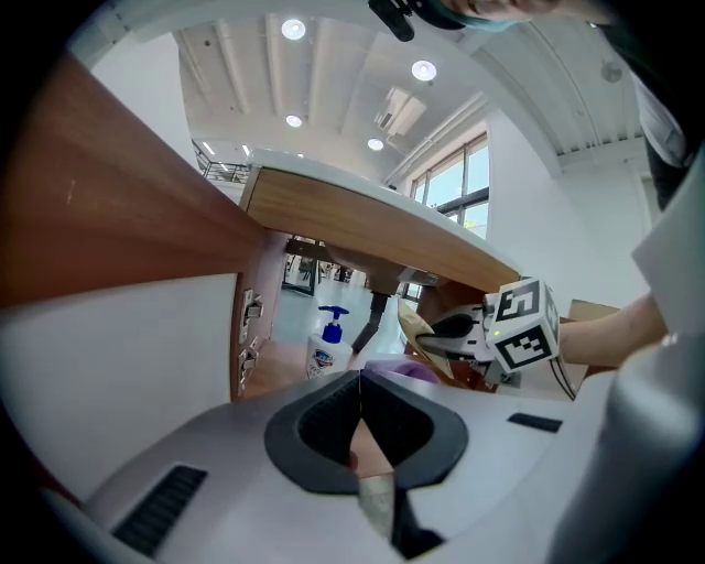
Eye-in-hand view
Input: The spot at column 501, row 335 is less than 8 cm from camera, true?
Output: No
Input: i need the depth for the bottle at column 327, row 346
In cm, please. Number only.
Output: 24
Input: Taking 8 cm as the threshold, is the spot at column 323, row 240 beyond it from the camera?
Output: Yes
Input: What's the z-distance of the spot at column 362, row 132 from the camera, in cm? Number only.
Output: 490
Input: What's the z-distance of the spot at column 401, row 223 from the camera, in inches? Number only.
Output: 8
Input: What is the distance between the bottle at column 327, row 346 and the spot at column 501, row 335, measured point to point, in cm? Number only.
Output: 23
